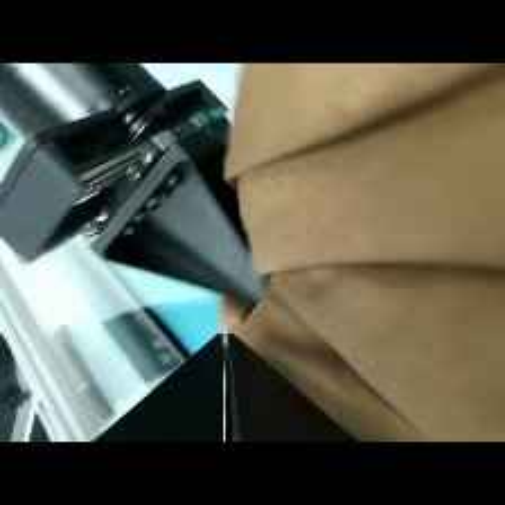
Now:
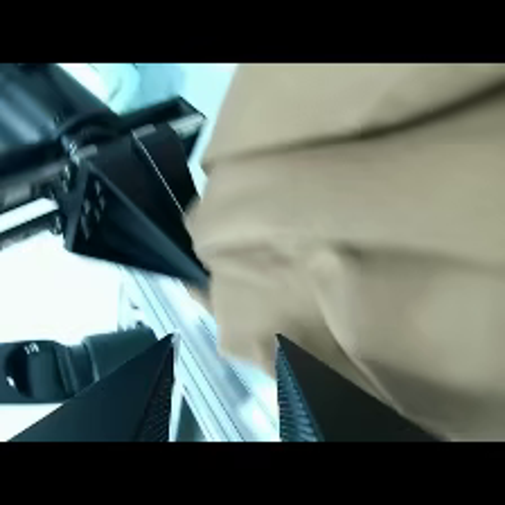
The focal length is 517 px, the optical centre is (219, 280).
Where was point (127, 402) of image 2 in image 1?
on the gripper
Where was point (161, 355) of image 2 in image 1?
on the gripper
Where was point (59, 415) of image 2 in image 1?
on the gripper
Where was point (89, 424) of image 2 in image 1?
on the gripper
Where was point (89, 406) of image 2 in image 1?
on the gripper
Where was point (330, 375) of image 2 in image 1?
on the gripper
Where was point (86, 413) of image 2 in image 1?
on the gripper
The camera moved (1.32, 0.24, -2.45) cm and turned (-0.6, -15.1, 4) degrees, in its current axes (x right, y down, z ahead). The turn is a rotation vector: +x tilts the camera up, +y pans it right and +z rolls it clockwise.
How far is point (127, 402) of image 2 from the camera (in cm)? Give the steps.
Same point in image 1: it moves with the camera, so can't triangulate
Depth by eye ≈ 11.6 cm
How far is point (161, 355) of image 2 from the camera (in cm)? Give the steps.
Same point in image 1: it moves with the camera, so can't triangulate
Depth by eye ≈ 14.6 cm
